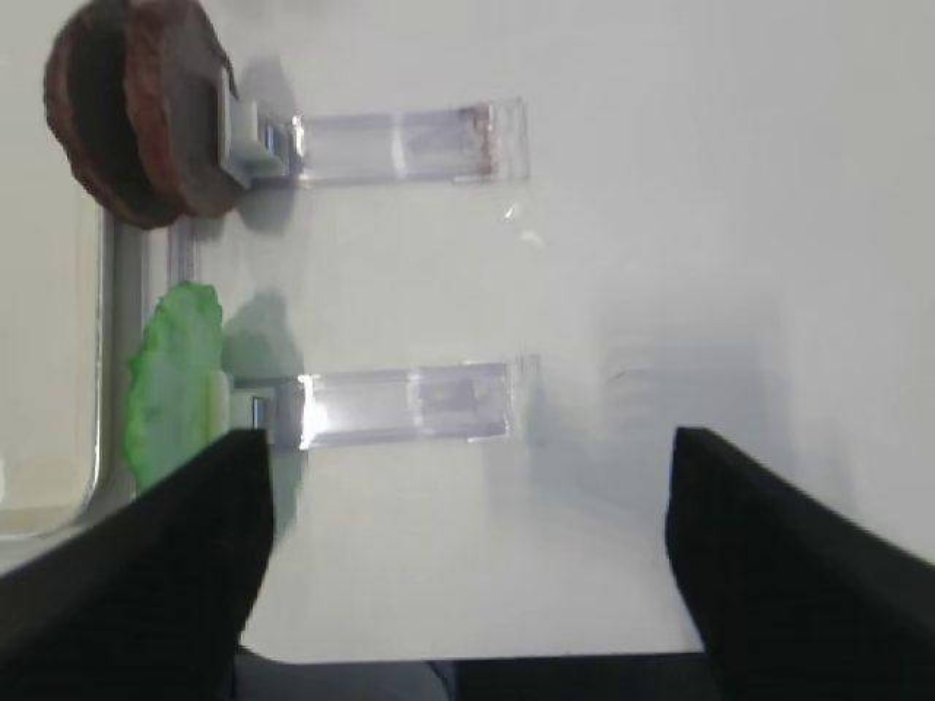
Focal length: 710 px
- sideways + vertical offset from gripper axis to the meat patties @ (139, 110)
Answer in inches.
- 4.8 in left / 1.8 in up
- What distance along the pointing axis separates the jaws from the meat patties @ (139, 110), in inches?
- 6.8 in
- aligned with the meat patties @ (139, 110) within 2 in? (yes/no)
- no
